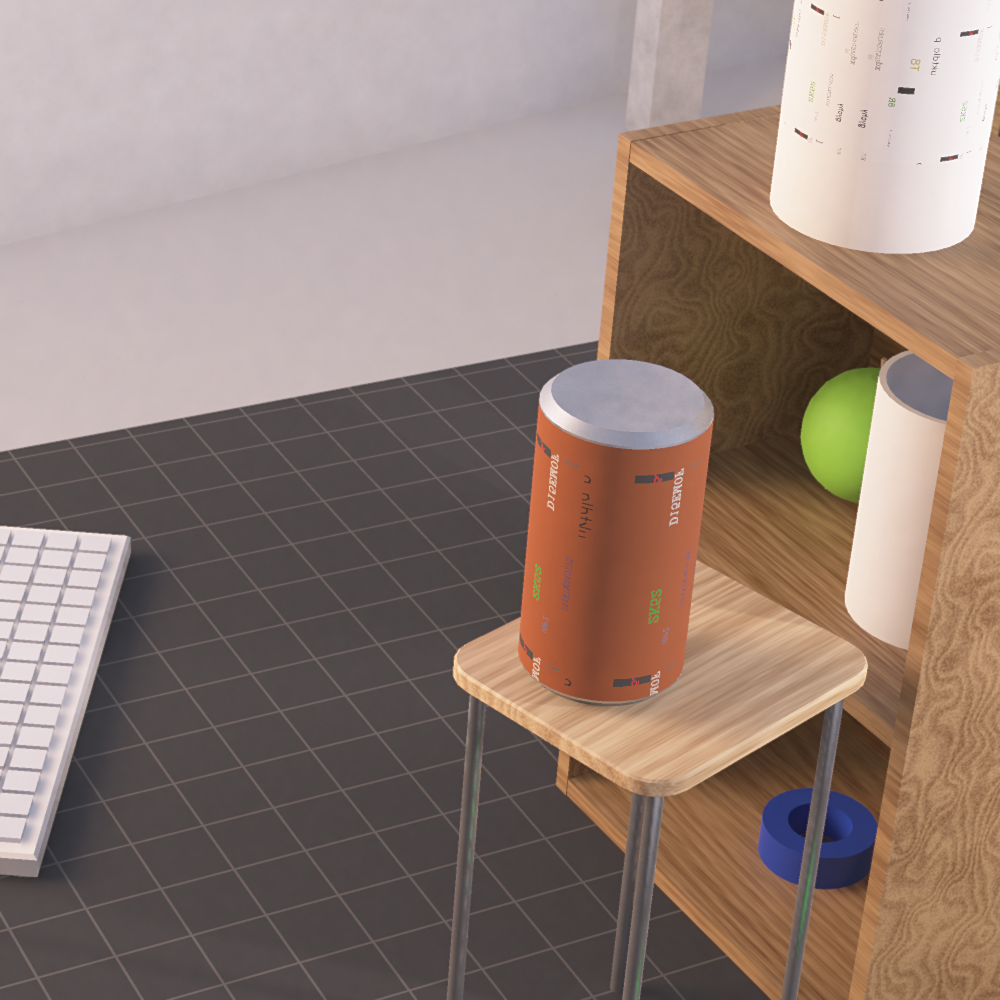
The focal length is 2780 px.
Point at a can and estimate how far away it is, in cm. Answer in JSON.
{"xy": [613, 530], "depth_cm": 103.8}
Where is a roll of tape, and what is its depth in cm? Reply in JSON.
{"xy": [835, 856], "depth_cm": 134.5}
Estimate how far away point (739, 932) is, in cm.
132.0
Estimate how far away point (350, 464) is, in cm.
170.2
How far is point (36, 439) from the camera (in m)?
3.619
